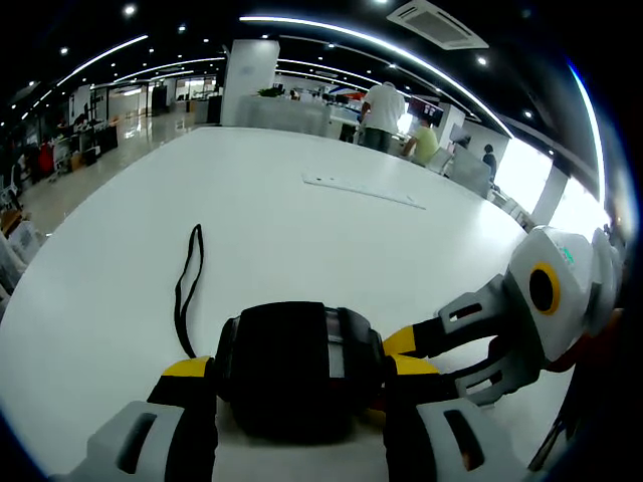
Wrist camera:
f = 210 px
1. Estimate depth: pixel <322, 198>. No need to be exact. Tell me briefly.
The range from the camera to pixel <322, 198> is 354 mm.
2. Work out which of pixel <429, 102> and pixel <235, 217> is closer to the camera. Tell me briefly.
From the camera's viewpoint, the closer of pixel <429, 102> and pixel <235, 217> is pixel <235, 217>.
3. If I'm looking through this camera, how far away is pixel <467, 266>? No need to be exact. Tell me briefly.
Measured from the camera, pixel <467, 266> is 299 mm away.
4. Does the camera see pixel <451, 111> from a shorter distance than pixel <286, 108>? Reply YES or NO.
NO
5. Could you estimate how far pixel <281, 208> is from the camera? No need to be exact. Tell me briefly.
From the viewpoint of this photo, pixel <281, 208> is 304 mm away.
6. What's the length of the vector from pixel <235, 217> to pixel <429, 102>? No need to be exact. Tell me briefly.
distance from pixel <235, 217> to pixel <429, 102> is roughly 6906 mm
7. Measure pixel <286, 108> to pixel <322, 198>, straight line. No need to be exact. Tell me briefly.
The distance from pixel <286, 108> to pixel <322, 198> is 842 mm.
